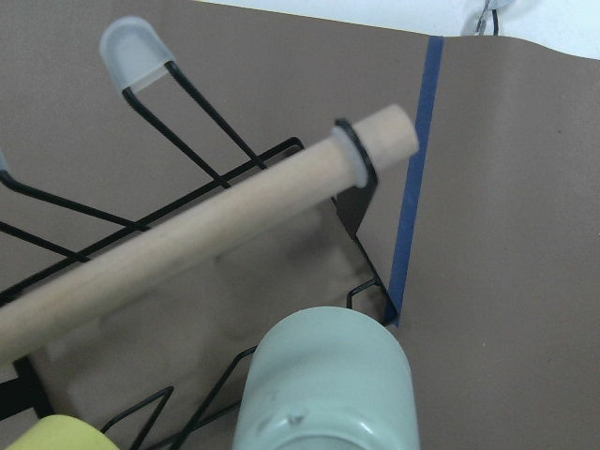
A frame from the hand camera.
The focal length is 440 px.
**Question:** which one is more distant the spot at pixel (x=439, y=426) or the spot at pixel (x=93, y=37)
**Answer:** spot at pixel (x=93, y=37)

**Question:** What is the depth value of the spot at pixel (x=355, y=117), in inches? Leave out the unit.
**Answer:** 11.5

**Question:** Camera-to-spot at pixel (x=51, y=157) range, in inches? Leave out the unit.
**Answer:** 11.9

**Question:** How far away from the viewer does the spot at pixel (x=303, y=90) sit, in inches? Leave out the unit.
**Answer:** 11.7

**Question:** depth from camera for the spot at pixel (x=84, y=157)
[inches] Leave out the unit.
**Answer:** 11.9

